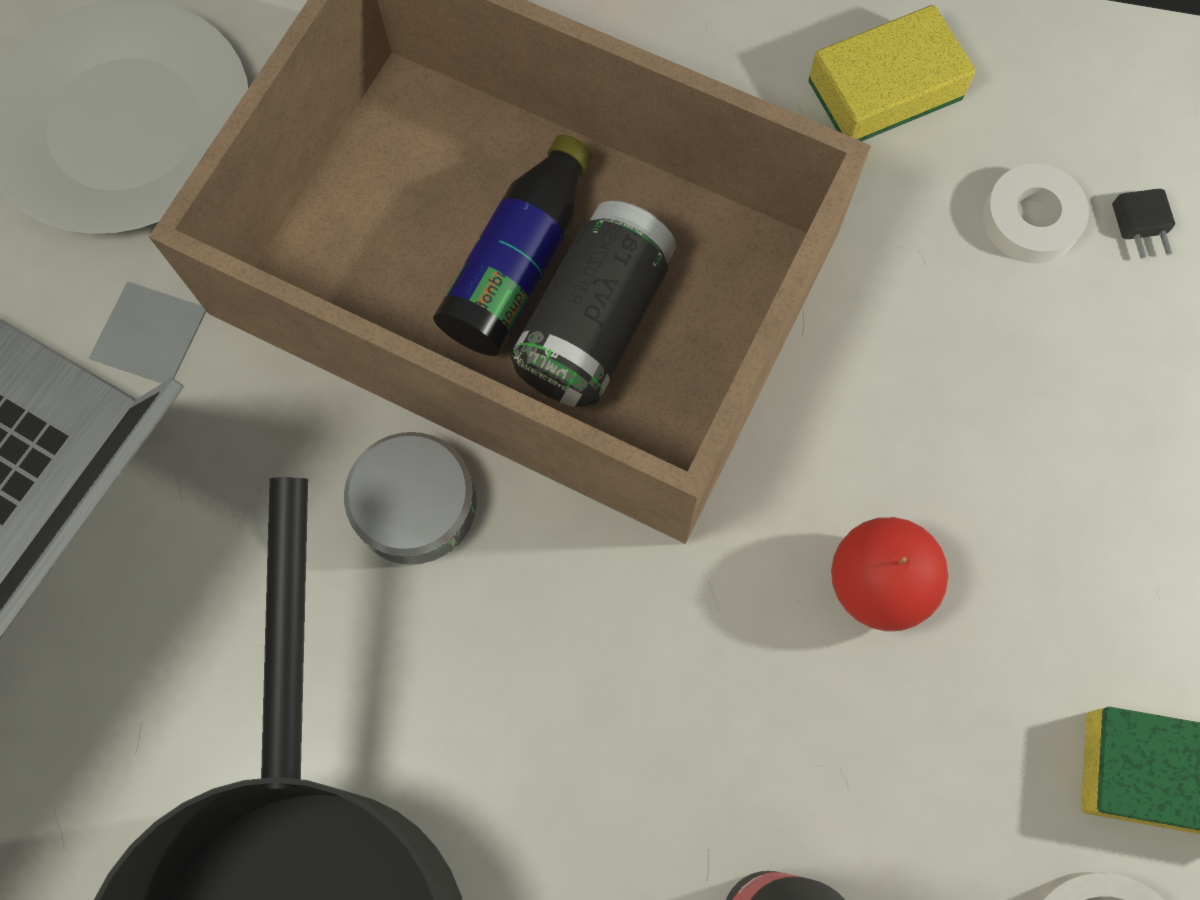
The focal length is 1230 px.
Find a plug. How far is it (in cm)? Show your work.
Location: (1144, 217)
Opposite edges: (1120, 231), (1172, 216)
Apparent span = sqrt((1172 - 1120)^2 + (231 - 216)^2) = 54 px
Real span ≈ 3.8 cm
Distance = focal length * real span / apparent span = 1230 * 3.8 / 54 = 86.6 cm
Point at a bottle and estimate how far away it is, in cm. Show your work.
Location: (514, 250)
Opposite edges: (461, 344), (578, 140)
Apparent span = sqrt((578 - 461)^2 + (344 - 140)^2) = 235 px
Real span ≈ 16.9 cm
Distance = focal length * real span / apparent span = 1230 * 16.9 / 235 = 88.5 cm
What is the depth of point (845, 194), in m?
0.776
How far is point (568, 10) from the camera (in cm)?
96.0
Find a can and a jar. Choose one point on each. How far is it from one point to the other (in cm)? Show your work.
Can: at (410, 498), depth ≈ 80.8 cm
Jar: at (594, 304), depth ≈ 81.0 cm
Offset in the image plane ≈ 17.6 cm
Depth offset = 81.0 - 80.8 = 0.2 cm
Distance = sqrt(offset in the image plane^2 + depth offset^2) = sqrt(17.6^2 + 0.2^2) = 17.6 cm
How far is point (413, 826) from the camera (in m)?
0.756
